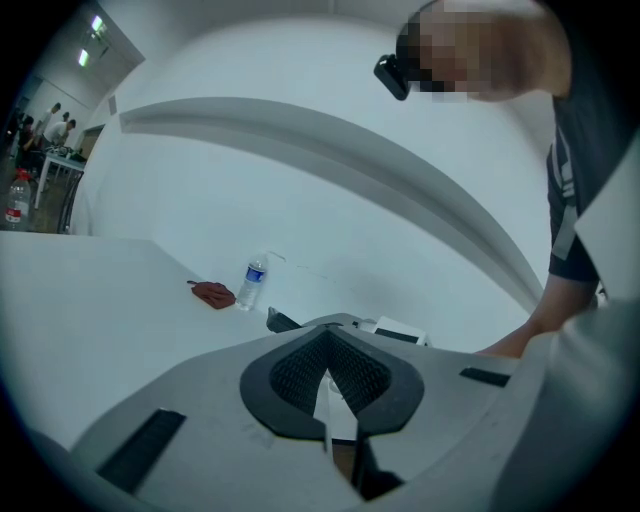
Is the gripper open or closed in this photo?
Unclear from this view
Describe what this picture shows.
A wide-angle view over a grey gripper-like device with black textured parts shows a white surface with a clear plastic bottle and a reddish-brown item by a white wall, a person in dark clothing leaning in at the right, and other people in the background at the left.
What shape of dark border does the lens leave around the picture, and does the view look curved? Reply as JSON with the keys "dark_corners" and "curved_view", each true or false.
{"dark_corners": true, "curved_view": true}
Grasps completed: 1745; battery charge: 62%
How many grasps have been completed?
1745 grasps have been completed.
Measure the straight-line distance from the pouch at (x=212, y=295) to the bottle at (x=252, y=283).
14.6 cm
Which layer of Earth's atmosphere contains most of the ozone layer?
The stratosphere
